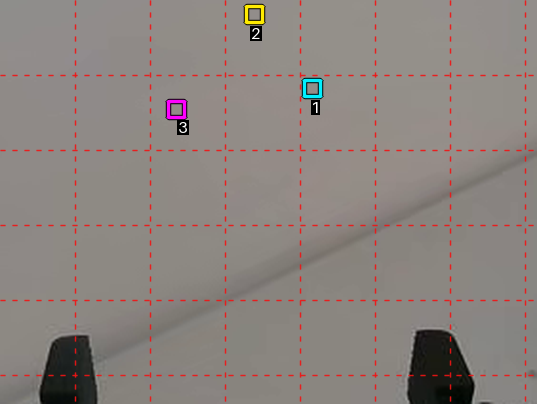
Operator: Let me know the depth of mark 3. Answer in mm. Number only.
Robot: 399
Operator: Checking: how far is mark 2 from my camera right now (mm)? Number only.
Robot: 409
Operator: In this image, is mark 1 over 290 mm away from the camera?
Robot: yes
